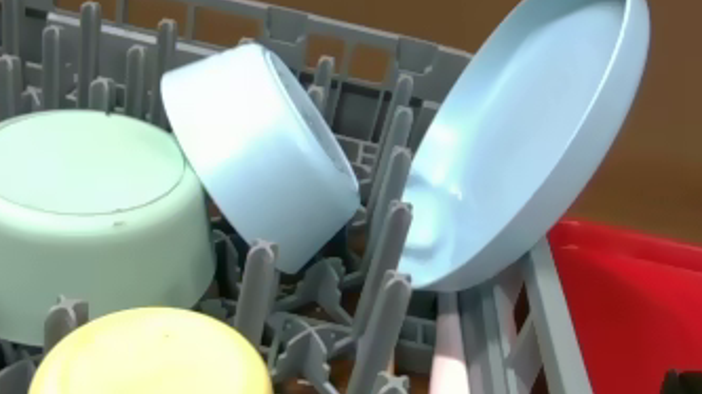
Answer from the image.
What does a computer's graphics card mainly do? It processes and produces the images shown on the display.
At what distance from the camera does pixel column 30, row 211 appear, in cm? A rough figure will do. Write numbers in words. Twenty-four centimetres.
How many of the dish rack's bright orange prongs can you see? None; the prongs are grey.
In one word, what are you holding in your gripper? Nothing
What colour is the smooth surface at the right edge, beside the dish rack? It is bright red.
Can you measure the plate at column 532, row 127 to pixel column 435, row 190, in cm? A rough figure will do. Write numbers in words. Seven centimetres.
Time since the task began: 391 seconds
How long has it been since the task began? 391 seconds
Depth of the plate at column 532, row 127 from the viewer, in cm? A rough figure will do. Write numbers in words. Thirty-five centimetres.
